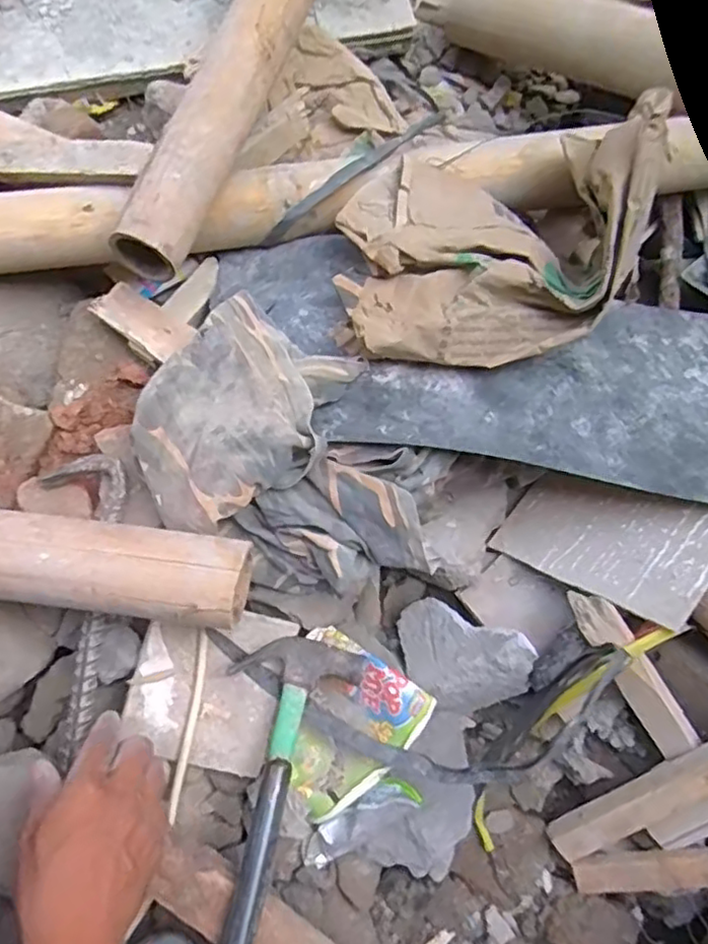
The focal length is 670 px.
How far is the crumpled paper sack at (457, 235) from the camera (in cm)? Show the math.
Endpoints: (332, 279), (657, 194)
Physical size ~ 26.9 cm
Size in the image = sqrt((657 - 332)**2 + (279 - 194)**2) = 336 px
Depth = focal length * physical size / size in the image = 670 * 26.9 / 336 = 53.6 cm
